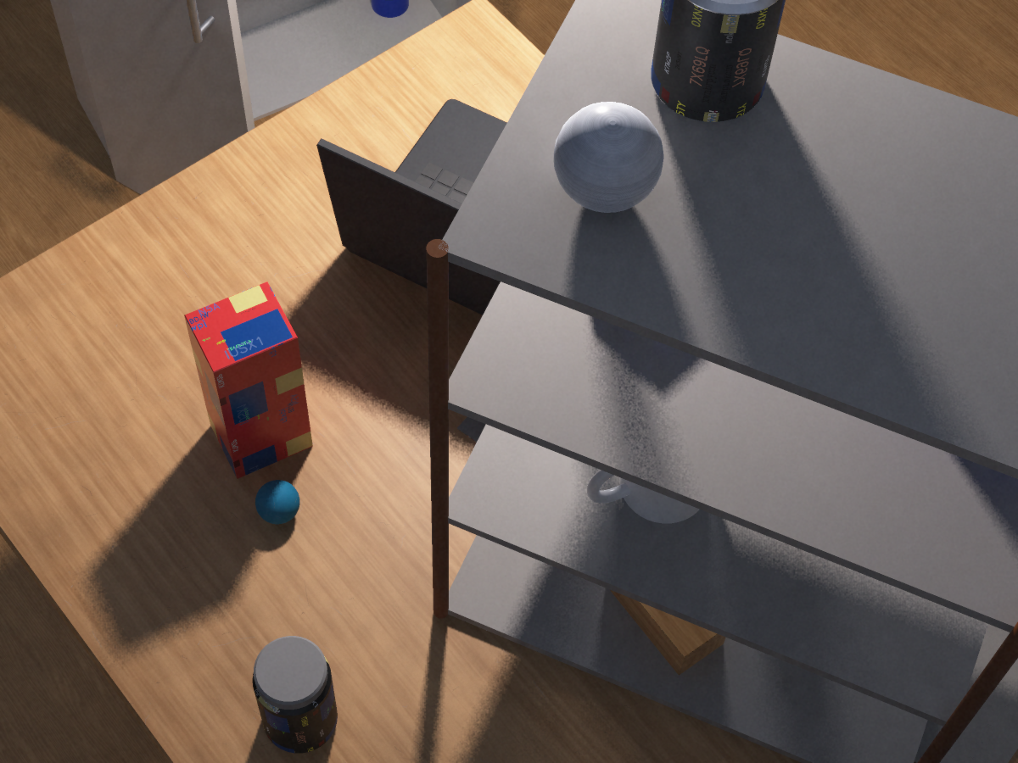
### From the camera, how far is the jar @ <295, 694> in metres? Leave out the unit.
1.42

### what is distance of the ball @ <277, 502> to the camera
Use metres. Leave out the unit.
1.59

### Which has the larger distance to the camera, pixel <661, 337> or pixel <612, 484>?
pixel <612, 484>

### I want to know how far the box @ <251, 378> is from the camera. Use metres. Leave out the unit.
1.51

